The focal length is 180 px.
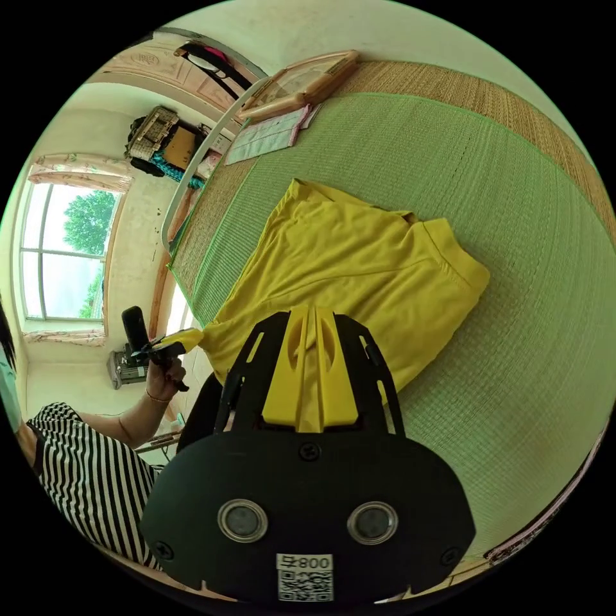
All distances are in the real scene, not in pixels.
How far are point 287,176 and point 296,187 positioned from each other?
0.346 ft

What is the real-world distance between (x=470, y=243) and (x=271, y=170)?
1.732 feet

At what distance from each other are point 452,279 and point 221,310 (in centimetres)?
48.4

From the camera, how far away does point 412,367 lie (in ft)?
0.77

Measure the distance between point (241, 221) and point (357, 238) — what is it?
1.243 ft

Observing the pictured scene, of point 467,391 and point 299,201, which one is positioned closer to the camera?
point 467,391

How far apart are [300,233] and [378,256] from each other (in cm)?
16.5

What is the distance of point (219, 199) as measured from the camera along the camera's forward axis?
0.57 meters

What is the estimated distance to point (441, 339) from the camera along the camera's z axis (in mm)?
217

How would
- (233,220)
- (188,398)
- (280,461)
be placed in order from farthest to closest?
(188,398) → (233,220) → (280,461)

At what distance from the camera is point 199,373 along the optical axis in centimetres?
191.5

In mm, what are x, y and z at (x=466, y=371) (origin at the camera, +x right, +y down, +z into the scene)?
(234, 88, 209)

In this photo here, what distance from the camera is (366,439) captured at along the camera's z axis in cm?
4.8

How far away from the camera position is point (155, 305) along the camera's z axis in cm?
287.3

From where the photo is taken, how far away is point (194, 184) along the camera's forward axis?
1.87 meters

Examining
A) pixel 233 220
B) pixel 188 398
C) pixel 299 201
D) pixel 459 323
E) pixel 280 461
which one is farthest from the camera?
pixel 188 398

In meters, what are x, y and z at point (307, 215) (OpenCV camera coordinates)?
(-0.010, -0.197, 0.337)

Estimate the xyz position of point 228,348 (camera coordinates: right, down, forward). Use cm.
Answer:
(-19.9, 8.3, 40.1)

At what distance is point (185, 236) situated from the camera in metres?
0.69

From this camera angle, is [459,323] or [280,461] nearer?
[280,461]

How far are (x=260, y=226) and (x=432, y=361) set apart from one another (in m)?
0.48

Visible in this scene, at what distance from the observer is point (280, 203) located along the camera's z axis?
37.5 centimetres

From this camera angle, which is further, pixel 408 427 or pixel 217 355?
pixel 217 355
